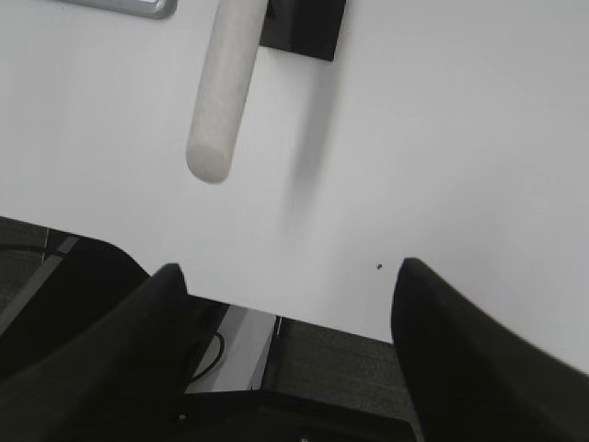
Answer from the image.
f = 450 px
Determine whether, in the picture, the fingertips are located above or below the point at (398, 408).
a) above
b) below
a)
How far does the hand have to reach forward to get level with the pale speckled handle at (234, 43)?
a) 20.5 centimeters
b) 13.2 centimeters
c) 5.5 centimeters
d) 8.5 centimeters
d)
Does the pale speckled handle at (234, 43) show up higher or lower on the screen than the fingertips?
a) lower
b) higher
b)
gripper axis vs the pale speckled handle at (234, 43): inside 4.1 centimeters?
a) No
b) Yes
a)
